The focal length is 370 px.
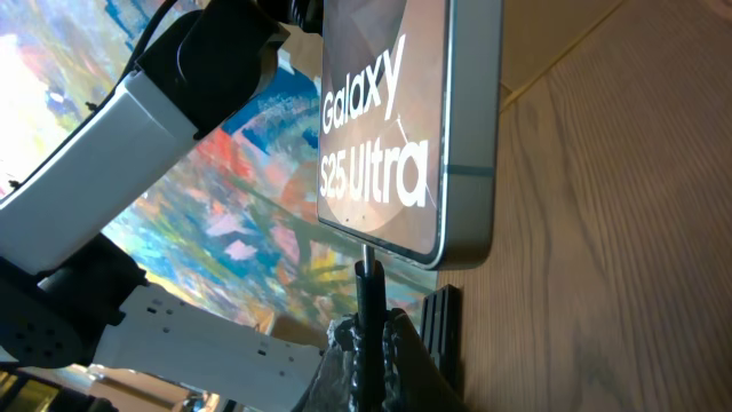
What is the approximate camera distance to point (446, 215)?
49mm

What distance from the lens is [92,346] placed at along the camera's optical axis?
11.48 inches

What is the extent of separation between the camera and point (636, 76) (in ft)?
1.437

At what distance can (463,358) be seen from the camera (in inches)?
18.04

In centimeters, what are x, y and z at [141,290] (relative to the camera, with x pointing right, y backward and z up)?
(-19.9, -33.1, -7.7)

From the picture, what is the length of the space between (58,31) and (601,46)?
43.45 inches

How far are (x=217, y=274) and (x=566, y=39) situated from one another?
1.383 meters

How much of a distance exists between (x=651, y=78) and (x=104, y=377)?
421.4cm

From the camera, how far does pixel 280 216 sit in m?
1.130

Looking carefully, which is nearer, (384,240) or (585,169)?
(384,240)

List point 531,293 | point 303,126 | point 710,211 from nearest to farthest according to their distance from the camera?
1. point 710,211
2. point 531,293
3. point 303,126

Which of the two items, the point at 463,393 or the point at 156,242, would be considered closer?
the point at 463,393

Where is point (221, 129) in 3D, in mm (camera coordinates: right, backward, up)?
(-358, -938, 188)

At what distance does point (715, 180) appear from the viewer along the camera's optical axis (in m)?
0.300

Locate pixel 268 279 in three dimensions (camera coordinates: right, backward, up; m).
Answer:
(-0.361, -1.419, -0.289)

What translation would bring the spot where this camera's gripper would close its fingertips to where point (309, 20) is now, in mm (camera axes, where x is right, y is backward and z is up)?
(-31, -123, 144)

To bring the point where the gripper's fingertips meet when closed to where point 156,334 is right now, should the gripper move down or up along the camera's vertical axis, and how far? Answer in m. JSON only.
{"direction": "down", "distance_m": 0.076}

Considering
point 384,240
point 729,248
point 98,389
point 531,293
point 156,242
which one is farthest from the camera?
point 98,389

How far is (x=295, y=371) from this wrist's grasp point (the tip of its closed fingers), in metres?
0.289

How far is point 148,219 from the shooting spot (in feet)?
4.346

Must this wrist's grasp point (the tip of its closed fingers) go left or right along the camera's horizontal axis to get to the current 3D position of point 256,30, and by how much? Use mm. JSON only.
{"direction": "left", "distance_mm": 60}

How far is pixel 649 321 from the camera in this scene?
290 mm

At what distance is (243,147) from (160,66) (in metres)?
0.777

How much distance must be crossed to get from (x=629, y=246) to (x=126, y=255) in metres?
0.466

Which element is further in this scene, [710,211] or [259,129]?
[259,129]

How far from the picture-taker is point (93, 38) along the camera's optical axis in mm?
838

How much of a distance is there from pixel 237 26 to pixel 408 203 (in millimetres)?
194
